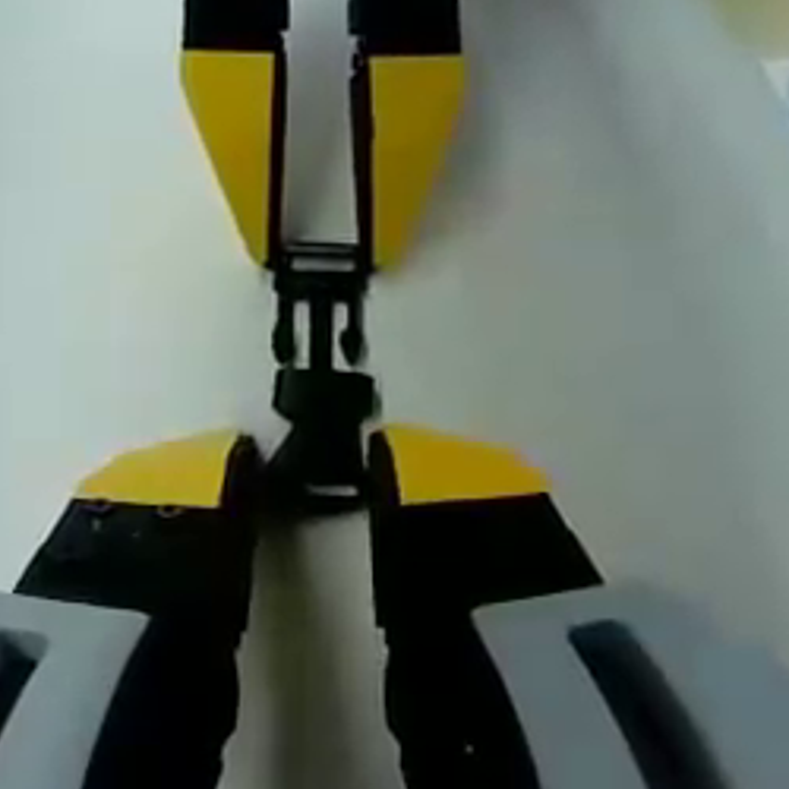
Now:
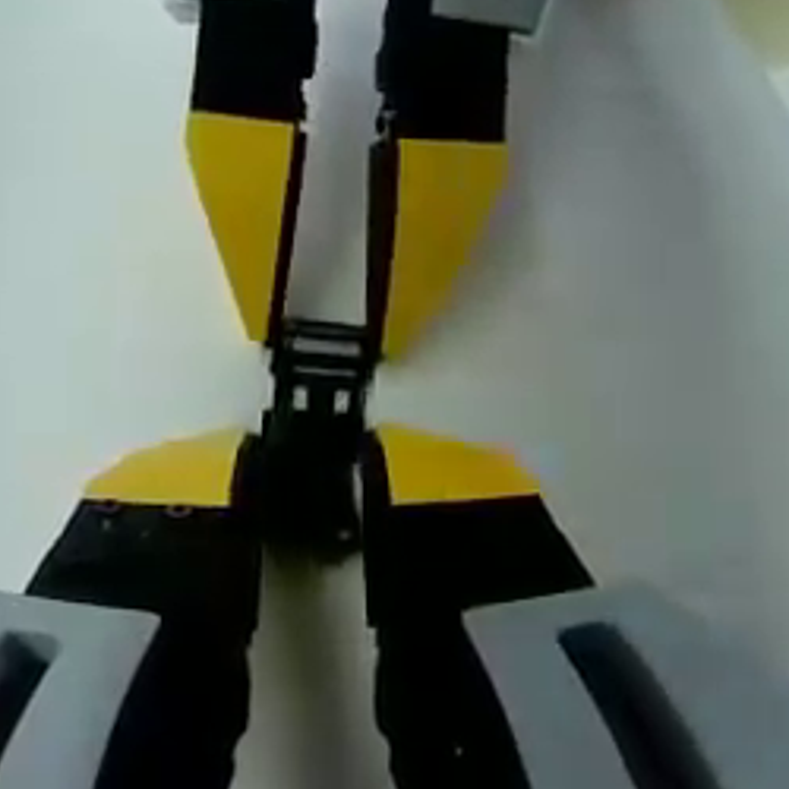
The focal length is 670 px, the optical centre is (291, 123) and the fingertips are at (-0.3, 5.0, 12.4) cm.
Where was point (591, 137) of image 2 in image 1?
[560, 87]
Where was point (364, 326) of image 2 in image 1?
[356, 243]
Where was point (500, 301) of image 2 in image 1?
[480, 227]
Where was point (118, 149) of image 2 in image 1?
[114, 137]
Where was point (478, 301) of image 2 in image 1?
[459, 223]
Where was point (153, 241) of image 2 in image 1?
[149, 224]
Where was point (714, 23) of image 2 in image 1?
out of view
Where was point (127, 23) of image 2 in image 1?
[121, 12]
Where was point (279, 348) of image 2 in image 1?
[279, 268]
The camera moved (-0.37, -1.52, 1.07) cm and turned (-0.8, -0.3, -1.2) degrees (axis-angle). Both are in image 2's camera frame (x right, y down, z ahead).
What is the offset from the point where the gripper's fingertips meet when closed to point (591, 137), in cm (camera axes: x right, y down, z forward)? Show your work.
In image 1: (560, 87)
Lens distortion: large, but it has little effect on this depth
Corrected for the turn = (560, 87) rotated by (0.8, 0.3, 1.2) degrees = (565, 83)
Shift in y = 83 - 137 = -54 px
Pixels from centre = 83 - 123 = -40 px
Depth = (focal length * move down - pixels from centre * move ahead) / shift = (670 * (-1.52) - (-40) * 1.07) / (-54) = (-1018.4 - (-42.8)) / (-54) = -975.6 / (-54) = 18.1 cm
Right of the camera: about 8.7 cm
Down from the camera: about 0.4 cm
Offset = (right, down, depth) - fingertips = (8.7, 0.4, 18.1) - (-0.3, 5.0, 12.4) = (9.0, -4.6, 5.7) cm
Between the fingers? no
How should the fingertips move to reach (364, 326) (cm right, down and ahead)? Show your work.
In image 1: (356, 243)
Lens distortion: small
Corrected for the turn = (356, 243) rotated by (0.8, 0.3, 1.2) degrees = (357, 235)
Shift in y = 235 - 326 = -91 px
Pixels from centre = 235 - 123 = 112 px
Depth = (focal length * move down - pixels from centre * move ahead) / shift = (670 * (-1.52) - 112 * 1.07) / (-91) = (-1018.4 - 119.84) / (-91) = -1138.24 / (-91) = 12.5 cm
Right of the camera = (x - centre x) * depth / focal length = (364 - 291) * 12.5 / 670 = 1.4 cm
Down from the camera = (y - centre y) * depth / focal length = (326 - 123) * 12.5 / 670 = 3.8 cm
Offset = (right, down, depth) - fingertips = (1.4, 3.8, 12.5) - (-0.3, 5.0, 12.4) = (1.7, -1.2, 0.1) cm
Between the fingers? maybe
